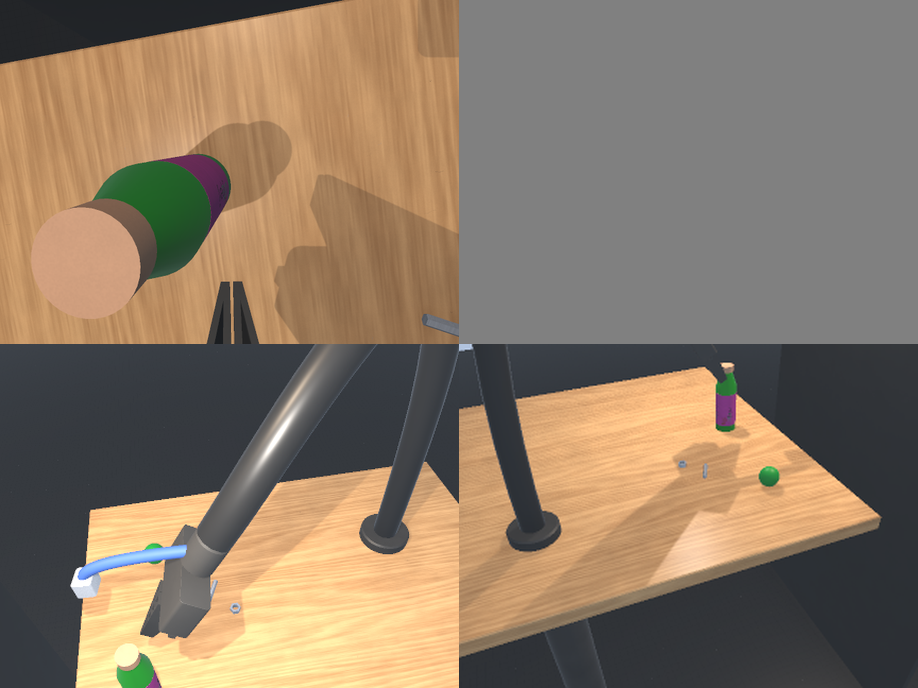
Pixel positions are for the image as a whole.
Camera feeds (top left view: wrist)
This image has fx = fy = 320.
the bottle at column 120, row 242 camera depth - 3.2 in
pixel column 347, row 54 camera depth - 8.4 in
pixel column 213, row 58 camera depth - 8.8 in
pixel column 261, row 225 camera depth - 9.1 in
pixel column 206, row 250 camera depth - 9.3 in
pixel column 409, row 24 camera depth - 8.2 in
